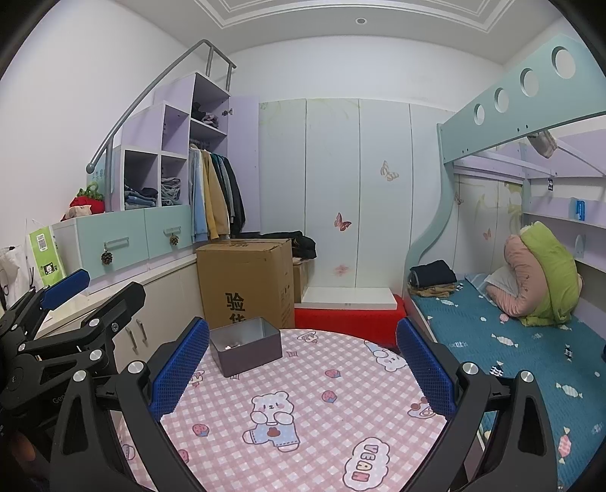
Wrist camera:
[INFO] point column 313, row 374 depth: 0.43 m
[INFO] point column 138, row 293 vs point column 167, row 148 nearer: point column 138, row 293
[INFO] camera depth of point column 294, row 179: 1.68 m
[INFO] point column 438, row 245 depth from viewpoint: 1.58 m
